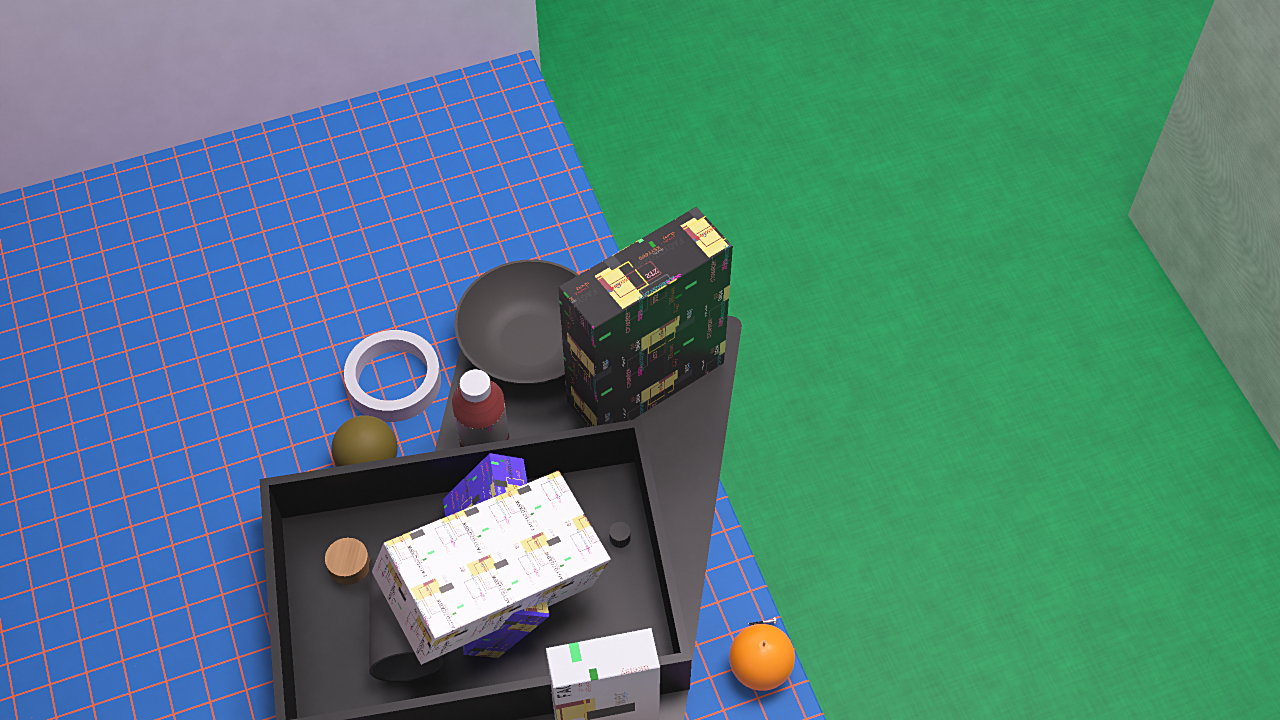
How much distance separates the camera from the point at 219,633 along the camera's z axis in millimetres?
1644

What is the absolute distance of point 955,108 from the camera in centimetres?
317.1

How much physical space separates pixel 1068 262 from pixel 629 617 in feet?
5.246

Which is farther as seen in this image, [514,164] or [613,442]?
[514,164]

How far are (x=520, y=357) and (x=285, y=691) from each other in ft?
1.471

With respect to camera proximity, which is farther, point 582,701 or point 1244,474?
point 1244,474

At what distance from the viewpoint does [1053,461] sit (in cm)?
277.1

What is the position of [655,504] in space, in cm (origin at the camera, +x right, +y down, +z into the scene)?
(1.5, 14.0, 163.2)

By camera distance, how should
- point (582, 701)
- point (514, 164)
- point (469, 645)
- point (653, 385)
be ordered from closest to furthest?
point (582, 701) < point (469, 645) < point (653, 385) < point (514, 164)

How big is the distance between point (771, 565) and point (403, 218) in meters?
1.022

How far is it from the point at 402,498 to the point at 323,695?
218 mm

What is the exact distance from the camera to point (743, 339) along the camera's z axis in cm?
289.8

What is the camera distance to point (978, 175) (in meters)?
3.086

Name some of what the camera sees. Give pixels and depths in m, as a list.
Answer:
- cap (620, 534): 1.676 m
- box (488, 565): 1.524 m

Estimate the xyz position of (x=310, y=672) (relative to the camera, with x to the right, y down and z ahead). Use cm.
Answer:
(-31.7, 30.0, 161.7)

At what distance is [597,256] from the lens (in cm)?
188.2

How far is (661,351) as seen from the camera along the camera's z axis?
1693 millimetres

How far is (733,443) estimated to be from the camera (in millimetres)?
2790
